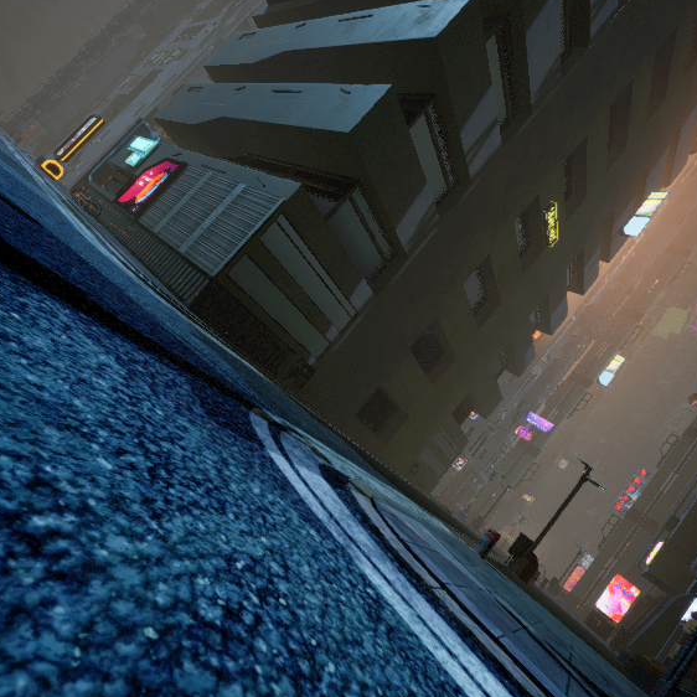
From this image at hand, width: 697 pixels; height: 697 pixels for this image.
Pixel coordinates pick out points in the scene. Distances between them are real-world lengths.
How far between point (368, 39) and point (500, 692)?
42.6ft

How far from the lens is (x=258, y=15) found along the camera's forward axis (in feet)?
55.0

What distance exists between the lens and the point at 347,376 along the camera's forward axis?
12147 mm

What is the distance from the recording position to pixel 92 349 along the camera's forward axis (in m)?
1.74

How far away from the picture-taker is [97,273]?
3.74m

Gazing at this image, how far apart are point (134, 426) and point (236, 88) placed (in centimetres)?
1503

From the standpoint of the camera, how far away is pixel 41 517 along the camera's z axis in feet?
2.33

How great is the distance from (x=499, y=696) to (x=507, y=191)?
1424 cm

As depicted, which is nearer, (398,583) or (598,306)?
(398,583)

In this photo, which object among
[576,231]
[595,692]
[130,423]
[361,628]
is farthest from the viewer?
[576,231]

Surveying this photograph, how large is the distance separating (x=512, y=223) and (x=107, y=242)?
1268cm

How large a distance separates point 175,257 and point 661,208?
135ft

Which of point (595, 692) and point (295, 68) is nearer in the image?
point (595, 692)

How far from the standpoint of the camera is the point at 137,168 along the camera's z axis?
1397cm

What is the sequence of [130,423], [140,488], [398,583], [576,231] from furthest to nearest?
1. [576,231]
2. [398,583]
3. [130,423]
4. [140,488]

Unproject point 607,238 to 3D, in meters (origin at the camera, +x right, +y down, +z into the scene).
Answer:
(13.88, -5.85, 21.54)

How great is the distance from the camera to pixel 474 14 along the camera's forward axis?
9414mm

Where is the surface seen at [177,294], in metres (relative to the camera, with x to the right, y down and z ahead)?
(-3.56, -1.11, 8.35)

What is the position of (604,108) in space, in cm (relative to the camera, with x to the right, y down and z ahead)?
(945, -882, 1499)

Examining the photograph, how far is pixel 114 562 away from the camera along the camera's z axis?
2.43 feet

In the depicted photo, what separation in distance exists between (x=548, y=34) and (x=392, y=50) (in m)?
4.79

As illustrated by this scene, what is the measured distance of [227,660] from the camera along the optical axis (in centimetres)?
73

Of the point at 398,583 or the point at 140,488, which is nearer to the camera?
the point at 140,488
